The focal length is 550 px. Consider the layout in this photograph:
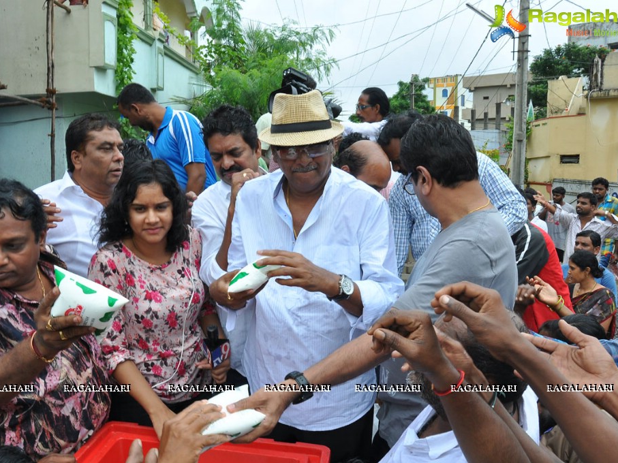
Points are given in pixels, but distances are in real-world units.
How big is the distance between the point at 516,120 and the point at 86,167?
13.1 metres

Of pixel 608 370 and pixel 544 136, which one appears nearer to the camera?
pixel 608 370

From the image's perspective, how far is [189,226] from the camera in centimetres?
293

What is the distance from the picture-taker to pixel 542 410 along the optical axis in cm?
288

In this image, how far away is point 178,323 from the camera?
2.52m

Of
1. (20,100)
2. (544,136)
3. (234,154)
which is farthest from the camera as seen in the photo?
(544,136)

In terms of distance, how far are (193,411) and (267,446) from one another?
0.49m

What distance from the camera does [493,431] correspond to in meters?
1.54

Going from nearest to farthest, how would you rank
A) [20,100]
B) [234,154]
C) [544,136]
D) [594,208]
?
[234,154] → [20,100] → [594,208] → [544,136]

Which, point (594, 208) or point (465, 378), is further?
point (594, 208)

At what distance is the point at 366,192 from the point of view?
8.40ft

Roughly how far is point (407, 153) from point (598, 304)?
12.3 ft

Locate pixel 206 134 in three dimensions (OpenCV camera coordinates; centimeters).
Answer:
(-61, -58, 325)

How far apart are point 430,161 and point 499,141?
3203 centimetres

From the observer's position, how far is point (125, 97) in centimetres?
501

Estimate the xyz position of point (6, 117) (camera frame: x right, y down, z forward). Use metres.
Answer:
(-4.71, -1.78, 8.48)

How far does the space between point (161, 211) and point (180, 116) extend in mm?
2197

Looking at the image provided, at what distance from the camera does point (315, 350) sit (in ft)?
8.01

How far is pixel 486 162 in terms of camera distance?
3333 mm

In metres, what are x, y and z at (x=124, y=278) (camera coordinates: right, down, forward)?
(-0.83, 0.21, 2.46)

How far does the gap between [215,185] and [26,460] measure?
1791mm

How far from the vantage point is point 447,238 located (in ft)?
7.07

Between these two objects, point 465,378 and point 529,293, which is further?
point 529,293
